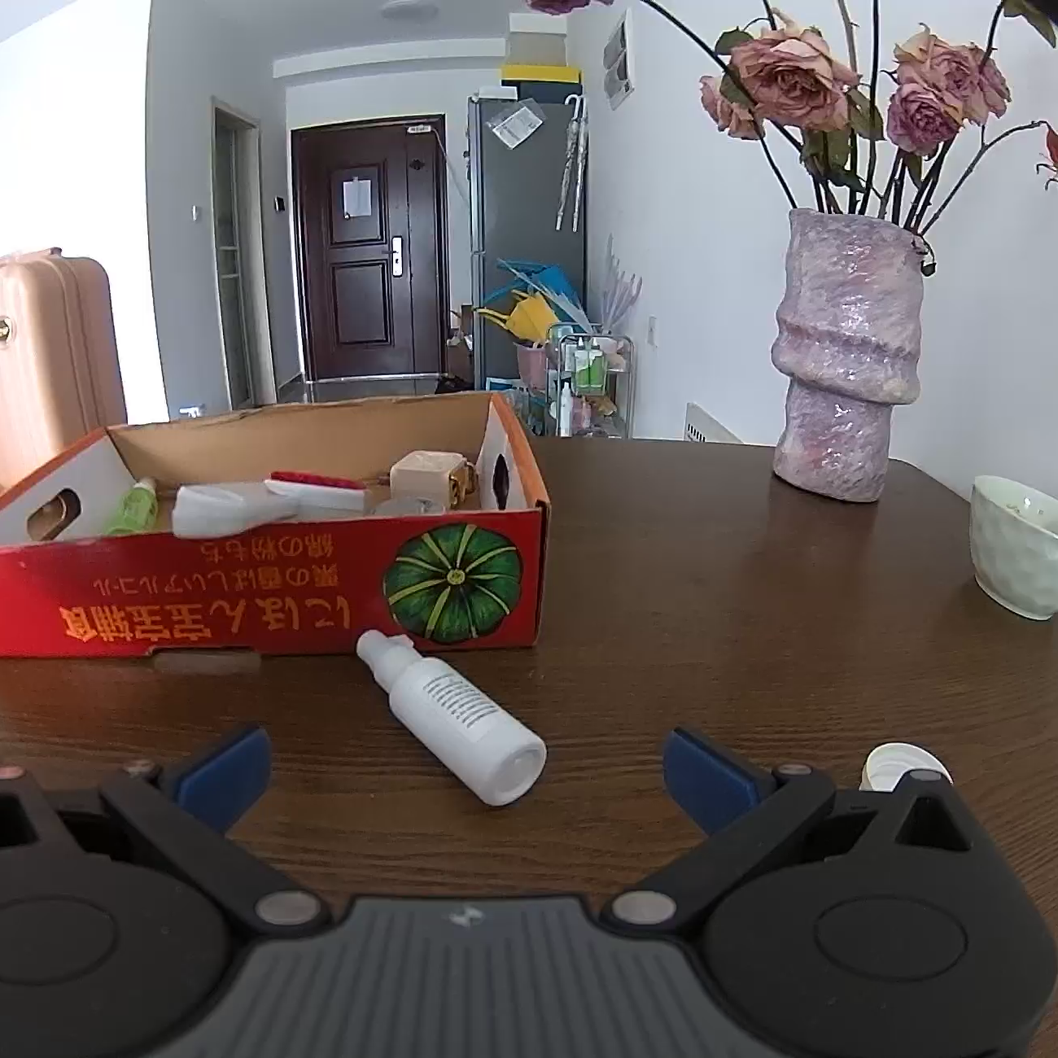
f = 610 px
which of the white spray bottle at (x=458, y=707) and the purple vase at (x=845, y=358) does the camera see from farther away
purple vase

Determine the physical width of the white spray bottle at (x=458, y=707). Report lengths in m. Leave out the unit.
0.028

